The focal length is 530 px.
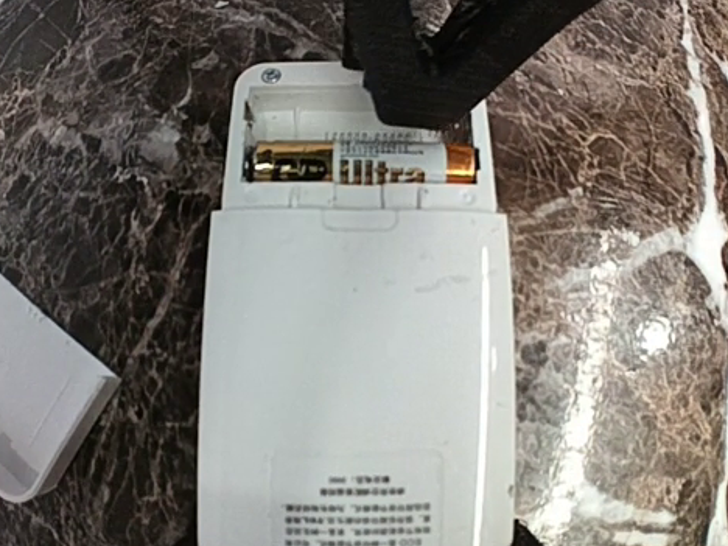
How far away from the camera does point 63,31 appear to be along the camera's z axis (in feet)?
0.404

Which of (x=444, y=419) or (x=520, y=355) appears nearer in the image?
(x=444, y=419)

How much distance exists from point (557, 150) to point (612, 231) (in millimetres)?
22

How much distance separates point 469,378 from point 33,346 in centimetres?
9.2

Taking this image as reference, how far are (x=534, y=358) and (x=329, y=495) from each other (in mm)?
51

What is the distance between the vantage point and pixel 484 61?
0.272 feet

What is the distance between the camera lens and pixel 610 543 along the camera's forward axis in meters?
0.097

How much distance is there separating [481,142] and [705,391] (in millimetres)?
77

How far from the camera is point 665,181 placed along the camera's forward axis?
116 millimetres

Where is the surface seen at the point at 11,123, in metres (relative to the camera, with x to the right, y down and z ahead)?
(-0.093, -0.040, 0.116)

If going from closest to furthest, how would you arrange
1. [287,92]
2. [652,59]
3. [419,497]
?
[419,497] → [287,92] → [652,59]

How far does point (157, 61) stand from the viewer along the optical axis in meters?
0.120

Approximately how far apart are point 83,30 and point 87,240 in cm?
6.4

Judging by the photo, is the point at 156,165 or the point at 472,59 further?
the point at 156,165

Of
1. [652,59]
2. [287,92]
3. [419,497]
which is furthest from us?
[652,59]

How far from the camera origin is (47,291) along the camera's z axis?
10.7 centimetres

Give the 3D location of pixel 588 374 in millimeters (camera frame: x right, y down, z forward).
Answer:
(48, 21, 105)

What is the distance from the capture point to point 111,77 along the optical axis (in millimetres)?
119

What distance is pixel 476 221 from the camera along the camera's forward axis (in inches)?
3.68

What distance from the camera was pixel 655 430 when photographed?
102 mm

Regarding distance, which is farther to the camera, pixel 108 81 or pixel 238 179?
pixel 108 81

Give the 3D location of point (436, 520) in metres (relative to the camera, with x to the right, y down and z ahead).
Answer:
(0.012, 0.040, 0.080)

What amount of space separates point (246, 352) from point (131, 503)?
4.6 centimetres
